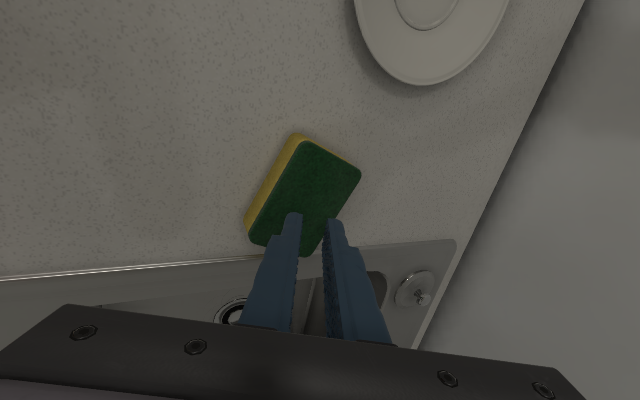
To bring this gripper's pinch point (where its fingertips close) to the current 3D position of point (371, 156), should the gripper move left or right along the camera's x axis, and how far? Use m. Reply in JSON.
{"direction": "right", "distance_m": 0.055}

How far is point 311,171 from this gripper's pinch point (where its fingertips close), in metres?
0.05

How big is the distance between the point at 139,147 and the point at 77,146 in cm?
3.4

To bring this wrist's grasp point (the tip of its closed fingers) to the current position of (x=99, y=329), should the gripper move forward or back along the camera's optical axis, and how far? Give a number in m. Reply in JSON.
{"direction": "back", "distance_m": 0.142}

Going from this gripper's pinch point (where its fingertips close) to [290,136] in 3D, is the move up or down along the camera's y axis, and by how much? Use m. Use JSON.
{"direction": "up", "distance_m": 0.074}

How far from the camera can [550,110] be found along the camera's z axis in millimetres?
338

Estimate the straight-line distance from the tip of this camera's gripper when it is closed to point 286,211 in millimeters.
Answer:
38

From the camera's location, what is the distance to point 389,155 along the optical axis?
291 millimetres

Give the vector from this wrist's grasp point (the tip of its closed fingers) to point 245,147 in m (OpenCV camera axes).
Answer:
(-0.054, -0.064, 0.024)

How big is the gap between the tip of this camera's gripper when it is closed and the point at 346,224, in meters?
0.11

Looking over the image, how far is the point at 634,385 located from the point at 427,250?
0.22 metres

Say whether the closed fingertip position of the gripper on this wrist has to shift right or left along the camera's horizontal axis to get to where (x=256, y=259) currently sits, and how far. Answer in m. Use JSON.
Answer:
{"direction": "left", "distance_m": 0.056}

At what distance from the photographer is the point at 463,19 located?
0.24 metres

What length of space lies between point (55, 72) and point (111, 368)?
7.49 inches

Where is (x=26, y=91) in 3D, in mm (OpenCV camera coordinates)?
(-168, -62, 167)

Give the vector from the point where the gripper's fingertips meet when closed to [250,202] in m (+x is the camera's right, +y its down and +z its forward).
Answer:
(-0.056, -0.020, 0.047)

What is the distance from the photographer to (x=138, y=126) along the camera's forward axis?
0.642ft

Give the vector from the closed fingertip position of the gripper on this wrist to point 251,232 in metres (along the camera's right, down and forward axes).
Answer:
(-0.049, 0.004, 0.025)

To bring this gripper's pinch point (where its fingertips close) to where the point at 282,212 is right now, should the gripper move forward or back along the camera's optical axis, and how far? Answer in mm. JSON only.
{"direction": "forward", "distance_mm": 27}

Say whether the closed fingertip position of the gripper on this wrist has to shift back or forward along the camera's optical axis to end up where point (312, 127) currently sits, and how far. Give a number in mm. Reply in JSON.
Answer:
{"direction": "forward", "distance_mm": 38}
